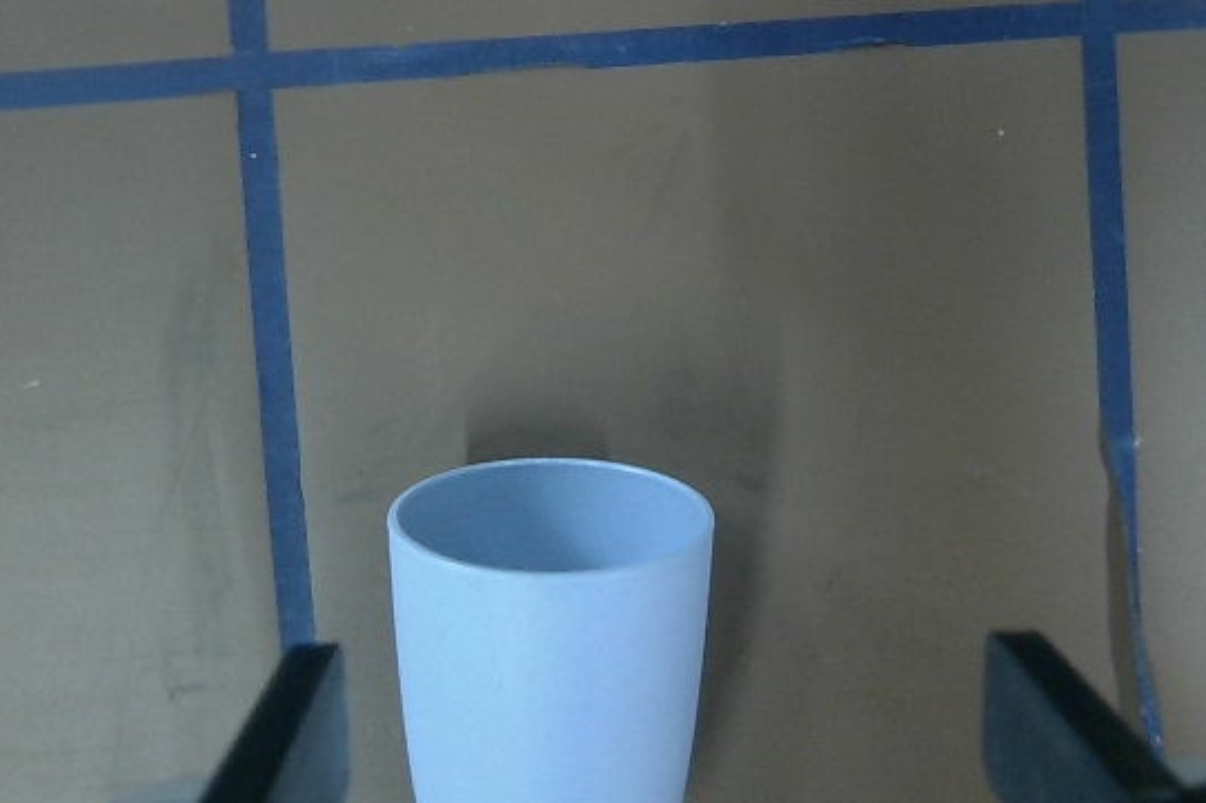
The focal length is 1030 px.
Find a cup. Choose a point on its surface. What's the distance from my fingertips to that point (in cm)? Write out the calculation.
Where the fingertips would meet: at (657, 660), depth ≈ 16.0 cm
Cup: at (544, 719), depth ≈ 22.4 cm
Ahead = object depth - fingertip depth = 22.4 - 16.0 = 6.4 cm
Right of the fingertips ≈ -2.0 cm
Down from the fingertips ≈ 3.6 cm
Distance = sqrt(ahead^2 + right^2 + down^2) = sqrt(6.4^2 + (-2.0)^2 + 3.6^2) = 7.6 cm
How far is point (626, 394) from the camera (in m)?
0.291
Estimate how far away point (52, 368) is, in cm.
28.4
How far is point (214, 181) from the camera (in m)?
0.283
